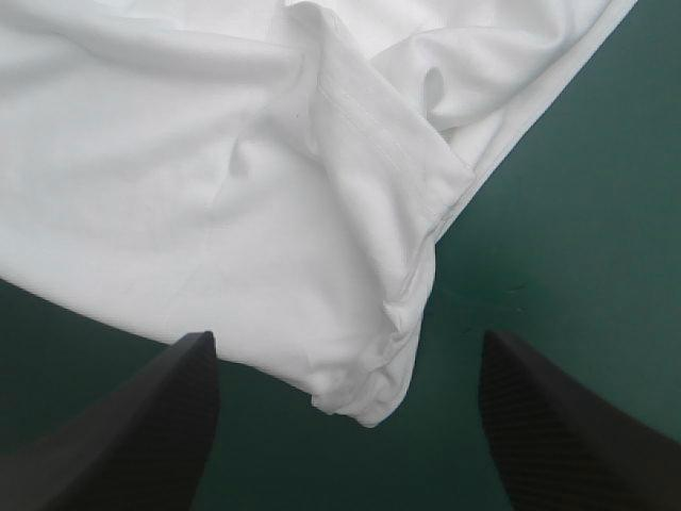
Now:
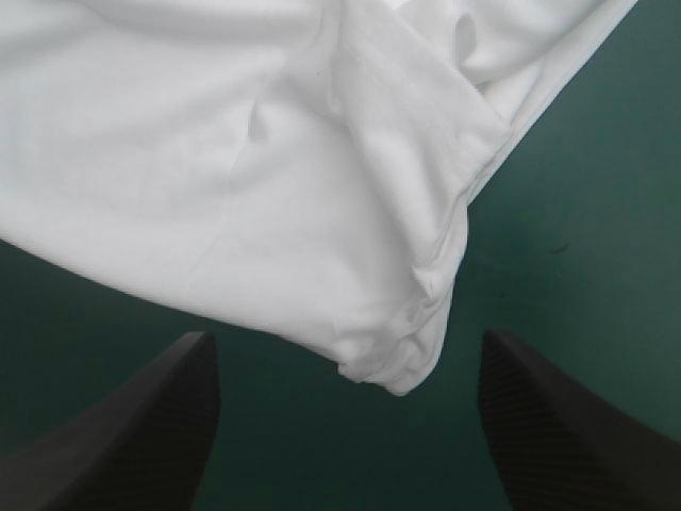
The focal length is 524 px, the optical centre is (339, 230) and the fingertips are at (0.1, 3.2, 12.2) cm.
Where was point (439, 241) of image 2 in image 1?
[408, 278]
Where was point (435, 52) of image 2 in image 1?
[405, 102]
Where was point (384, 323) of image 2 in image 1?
[355, 356]
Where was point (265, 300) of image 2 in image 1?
[242, 333]
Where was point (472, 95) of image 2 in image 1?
[439, 142]
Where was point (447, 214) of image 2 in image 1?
[415, 252]
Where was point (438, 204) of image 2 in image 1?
[407, 243]
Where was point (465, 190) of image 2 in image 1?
[432, 230]
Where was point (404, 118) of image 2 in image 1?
[377, 161]
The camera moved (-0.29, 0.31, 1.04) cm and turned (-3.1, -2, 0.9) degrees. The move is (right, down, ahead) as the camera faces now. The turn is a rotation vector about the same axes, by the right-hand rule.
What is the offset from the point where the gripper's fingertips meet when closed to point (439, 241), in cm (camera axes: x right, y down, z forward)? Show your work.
In image 1: (408, 278)
Lens distortion: small
With the camera's turn undone = (408, 278) rotated by (3.1, 2, -0.9) degrees = (427, 248)
Shift in x = 427 - 439 = -12 px
Pixels from centre = 427 - 339 = 88 px
Depth = (focal length * move right - pixels from centre * move ahead) / shift = (524 * (-0.29) - 88 * 1.04) / (-12) = (-151.96 - 91.52) / (-12) = -243.48 / (-12) = 20.3 cm
Right of the camera = (x - centre x) * depth / focal length = (439 - 339) * 20.3 / 524 = 3.9 cm
Down from the camera = (y - centre y) * depth / focal length = (241 - 230) * 20.3 / 524 = 0.4 cm
Offset = (right, down, depth) - fingertips = (3.9, 0.4, 20.3) - (0.1, 3.2, 12.2) = (3.8, -2.8, 8.1) cm
Would closing now pinch that exact spot? no
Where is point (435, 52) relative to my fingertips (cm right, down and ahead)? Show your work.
In image 1: (405, 102)
Lens distortion: small
With the camera's turn undone = (405, 102) rotated by (3.1, 2, -0.9) degrees = (423, 70)
Shift in y = 70 - 52 = 18 px
Pixels from centre = 70 - 230 = -160 px
Depth = (focal length * move down - pixels from centre * move ahead) / shift = (524 * 0.31 - (-160) * 1.04) / 18 = (162.44 - (-166.4)) / 18 = 328.84 / 18 = 18.3 cm
Right of the camera = (x - centre x) * depth / focal length = (435 - 339) * 18.3 / 524 = 3.4 cm
Down from the camera = (y - centre y) * depth / focal length = (52 - 230) * 18.3 / 524 = -6.2 cm
Offset = (right, down, depth) - fingertips = (3.4, -6.2, 18.3) - (0.1, 3.2, 12.2) = (3.3, -9.4, 6.1) cm
Would closing now pinch that exact spot? no
